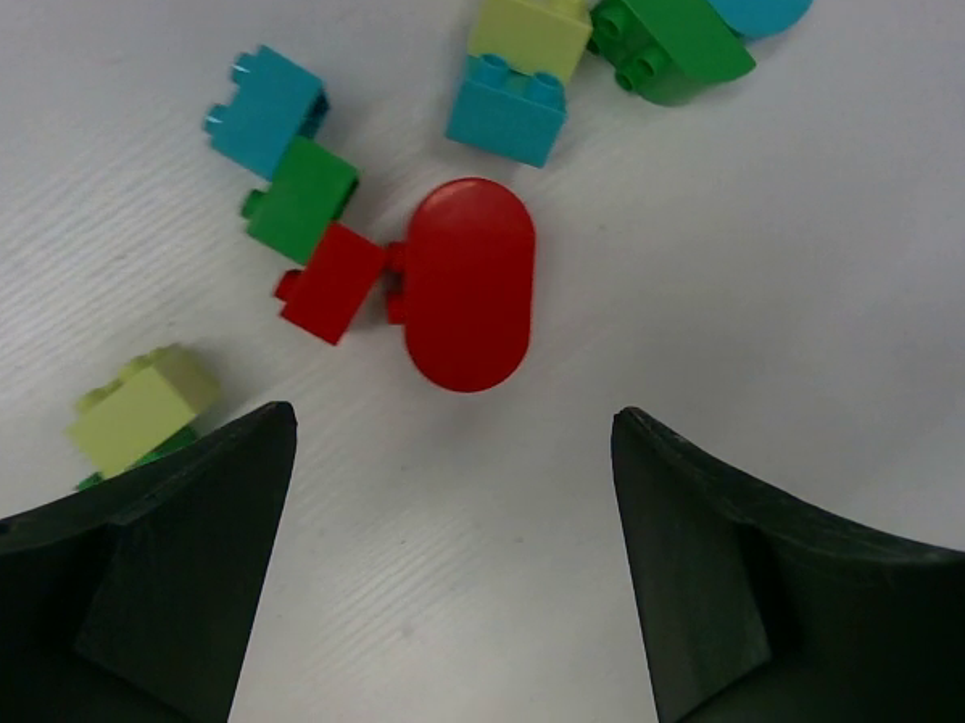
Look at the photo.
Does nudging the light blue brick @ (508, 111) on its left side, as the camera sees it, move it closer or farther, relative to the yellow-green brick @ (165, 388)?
farther

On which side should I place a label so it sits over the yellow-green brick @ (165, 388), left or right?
left

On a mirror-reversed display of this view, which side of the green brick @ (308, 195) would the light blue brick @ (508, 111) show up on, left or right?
left

